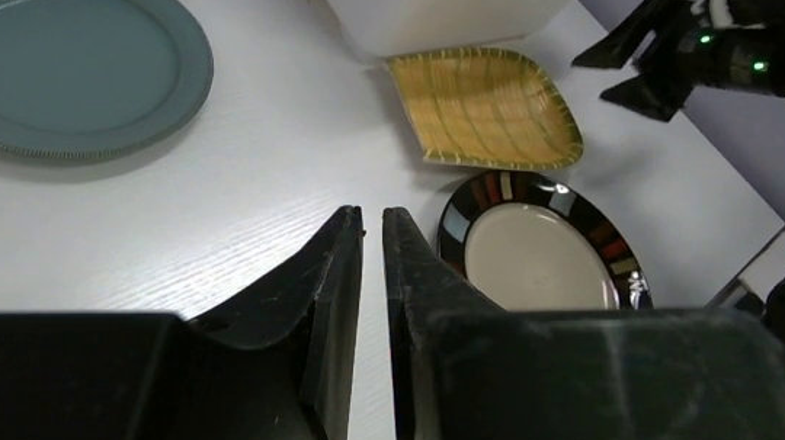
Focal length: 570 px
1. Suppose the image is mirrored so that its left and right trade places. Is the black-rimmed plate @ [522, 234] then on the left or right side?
Left.
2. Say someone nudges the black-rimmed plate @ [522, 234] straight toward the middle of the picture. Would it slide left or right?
Left.
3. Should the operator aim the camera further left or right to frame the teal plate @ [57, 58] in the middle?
Left.
